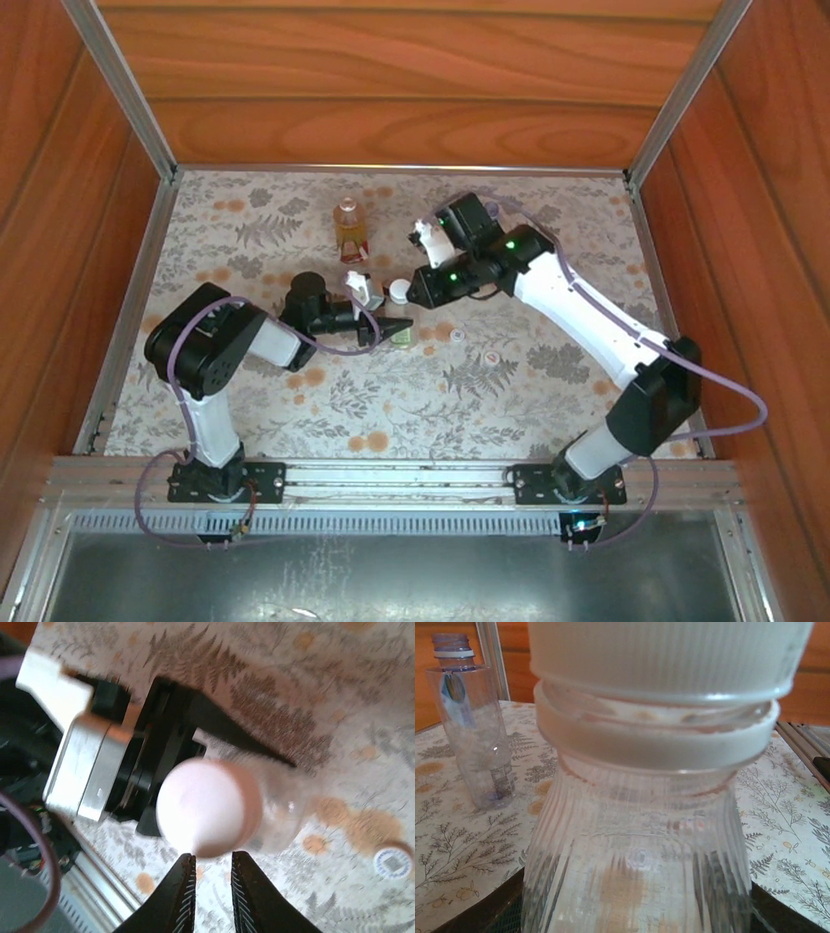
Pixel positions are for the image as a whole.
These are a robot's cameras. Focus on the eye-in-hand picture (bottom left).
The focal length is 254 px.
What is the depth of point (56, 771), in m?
0.10
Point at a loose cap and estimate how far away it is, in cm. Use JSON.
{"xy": [394, 860], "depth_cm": 22.7}
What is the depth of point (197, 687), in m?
0.33
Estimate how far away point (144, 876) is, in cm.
35.7
